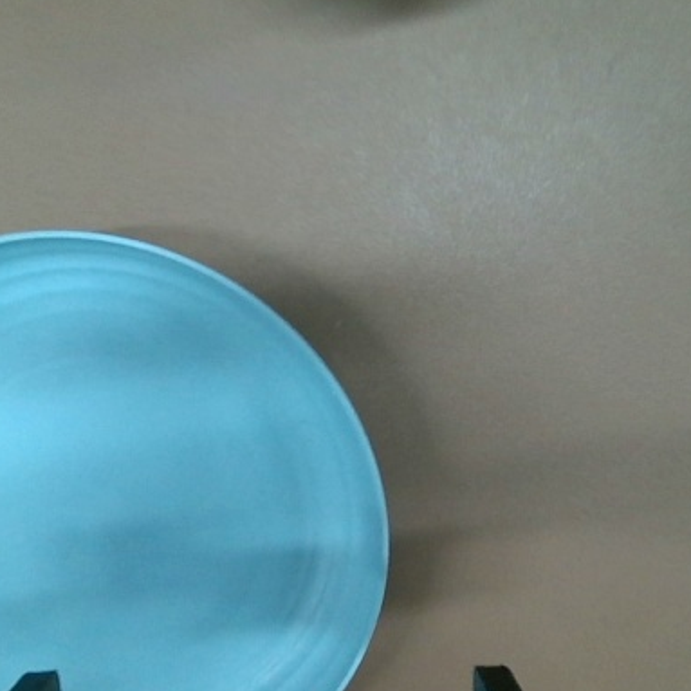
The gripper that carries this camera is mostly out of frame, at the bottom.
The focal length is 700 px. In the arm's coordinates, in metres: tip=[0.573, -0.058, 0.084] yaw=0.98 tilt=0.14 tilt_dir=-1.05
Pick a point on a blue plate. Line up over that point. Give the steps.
Blue plate: pixel (69, 457)
Going straight down, the gripper lands at: (297, 537)
Gap right in the picture ≈ -0.080 m
Gap up in the picture ≈ 0.028 m
Picture right, in the arm's axes = (cos(yaw), sin(yaw)) = (cos(0.98), sin(0.98)) = (0.557, 0.830)
Picture up, in the arm's axes = (-sin(yaw), cos(yaw)) = (-0.830, 0.557)
Move = gap right × picture right + gap up × picture up = -0.080 × (0.557, 0.830) + 0.028 × (-0.830, 0.557) = (-0.068, -0.051) m
Goal = tip + move = (0.573, -0.058) + (-0.068, -0.051) = (0.505, -0.109) m
Length of the move = √((-0.068)² + (-0.051)²) = 0.085 m
Lined up before the move (within 0.02 m)? 0.085 ≥ 0.02, so no
